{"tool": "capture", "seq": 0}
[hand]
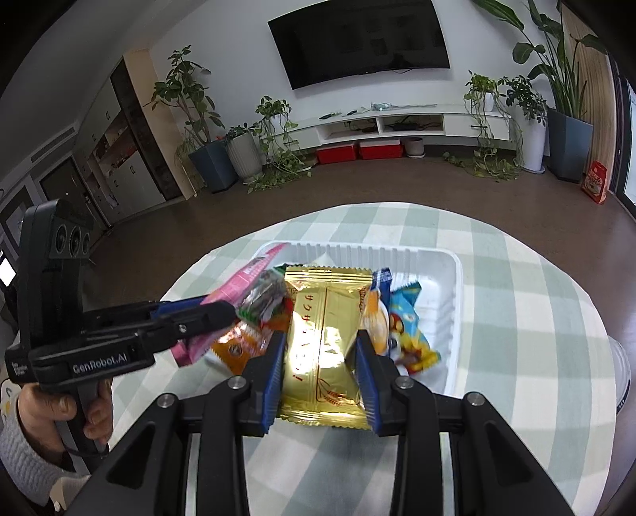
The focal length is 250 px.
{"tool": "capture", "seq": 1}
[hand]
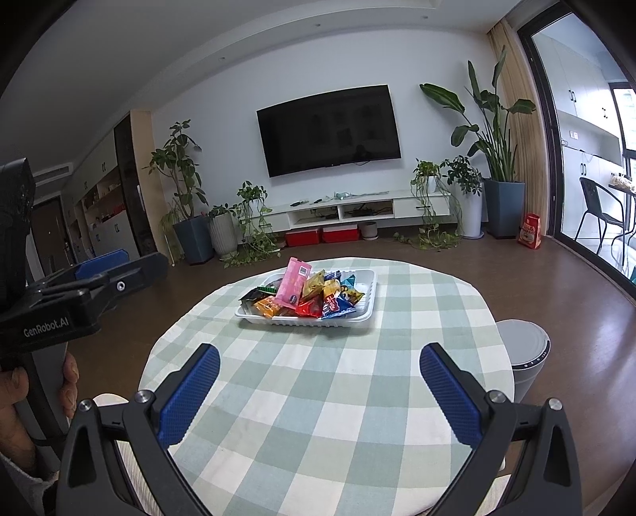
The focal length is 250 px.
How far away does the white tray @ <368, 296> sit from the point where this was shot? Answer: The white tray @ <368, 296> sits about 48 cm away.
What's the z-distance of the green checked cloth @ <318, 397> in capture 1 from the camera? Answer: 29 cm from the camera.
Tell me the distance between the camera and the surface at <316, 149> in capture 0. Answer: Approximately 201 cm.
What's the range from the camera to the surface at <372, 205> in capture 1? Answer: 238 cm from the camera.
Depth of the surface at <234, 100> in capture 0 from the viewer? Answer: Around 192 cm.
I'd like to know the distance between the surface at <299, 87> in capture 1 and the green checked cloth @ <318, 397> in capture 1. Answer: They're about 277 cm apart.
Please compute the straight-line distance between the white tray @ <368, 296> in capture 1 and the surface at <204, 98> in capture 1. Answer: Straight line: 314 cm.
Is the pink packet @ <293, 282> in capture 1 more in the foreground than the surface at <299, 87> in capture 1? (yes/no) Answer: Yes.
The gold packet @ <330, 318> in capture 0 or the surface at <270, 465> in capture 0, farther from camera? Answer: I think the surface at <270, 465> in capture 0.
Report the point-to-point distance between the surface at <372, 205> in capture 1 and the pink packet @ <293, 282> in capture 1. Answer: About 211 cm, straight-line.
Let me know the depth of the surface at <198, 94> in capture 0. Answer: Looks like 176 cm.
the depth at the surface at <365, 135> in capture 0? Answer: Depth: 177 cm.
